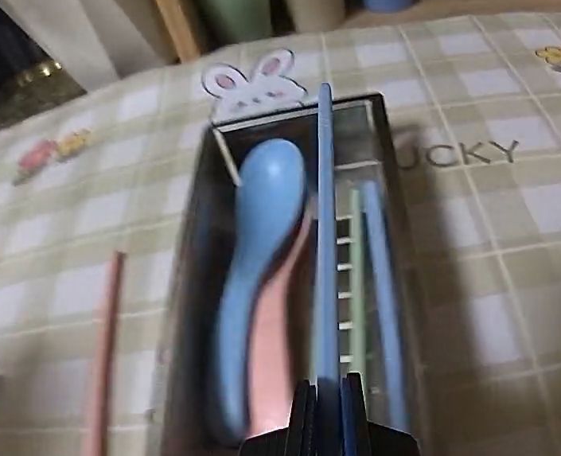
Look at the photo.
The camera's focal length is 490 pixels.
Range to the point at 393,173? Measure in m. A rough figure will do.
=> 0.20 meters
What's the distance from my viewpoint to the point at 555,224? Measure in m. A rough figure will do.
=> 0.21 meters
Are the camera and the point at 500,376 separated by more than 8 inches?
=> No
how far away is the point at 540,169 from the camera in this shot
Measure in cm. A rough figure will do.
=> 24 centimeters
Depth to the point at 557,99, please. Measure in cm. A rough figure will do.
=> 28 centimeters
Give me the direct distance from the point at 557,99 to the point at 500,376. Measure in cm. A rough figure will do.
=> 20 centimeters
